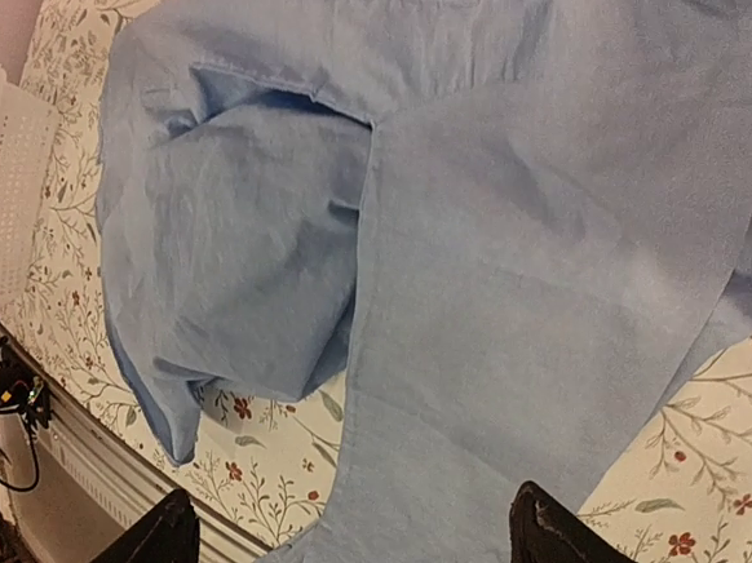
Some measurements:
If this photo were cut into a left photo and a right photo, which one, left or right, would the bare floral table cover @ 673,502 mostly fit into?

right

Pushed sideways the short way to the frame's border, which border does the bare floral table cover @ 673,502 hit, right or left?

right

